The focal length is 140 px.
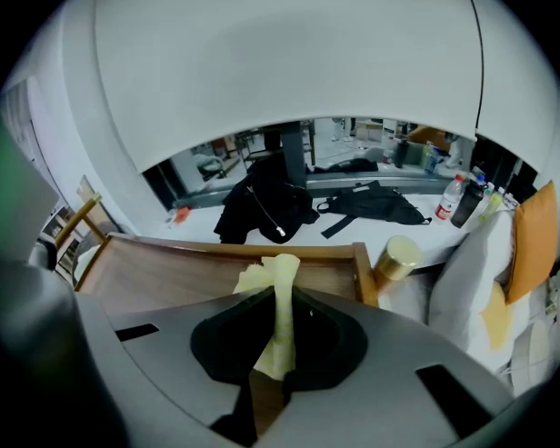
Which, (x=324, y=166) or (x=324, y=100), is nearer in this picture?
(x=324, y=100)

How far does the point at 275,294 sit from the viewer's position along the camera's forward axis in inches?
3.88

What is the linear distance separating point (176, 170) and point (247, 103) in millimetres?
862

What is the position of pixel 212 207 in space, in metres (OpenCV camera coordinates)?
(-0.412, -0.099, 0.786)

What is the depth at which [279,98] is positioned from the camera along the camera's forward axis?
329mm

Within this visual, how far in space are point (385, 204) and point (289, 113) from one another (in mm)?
481

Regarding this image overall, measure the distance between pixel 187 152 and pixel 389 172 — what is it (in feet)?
5.002

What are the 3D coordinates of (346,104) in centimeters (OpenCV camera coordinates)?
(20.0, -36.1, 30.7)

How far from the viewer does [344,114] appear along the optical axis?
32.9 cm

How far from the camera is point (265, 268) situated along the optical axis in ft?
0.416

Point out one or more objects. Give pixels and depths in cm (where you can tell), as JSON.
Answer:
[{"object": "cloth", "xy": [279, 299], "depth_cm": 9.8}, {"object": "gold-capped post", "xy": [399, 256]}, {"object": "black bag", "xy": [372, 204], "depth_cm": 48.2}, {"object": "black jacket", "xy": [267, 204], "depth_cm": 54.6}, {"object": "clear bottle", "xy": [449, 200]}]

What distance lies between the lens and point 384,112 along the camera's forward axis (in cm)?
29.1

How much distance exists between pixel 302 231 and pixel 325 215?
0.123 metres

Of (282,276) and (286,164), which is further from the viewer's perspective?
(286,164)

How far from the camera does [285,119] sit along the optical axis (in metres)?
0.372

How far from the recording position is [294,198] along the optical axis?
557mm

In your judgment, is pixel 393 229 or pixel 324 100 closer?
pixel 324 100

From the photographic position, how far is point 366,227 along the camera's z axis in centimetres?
47.5
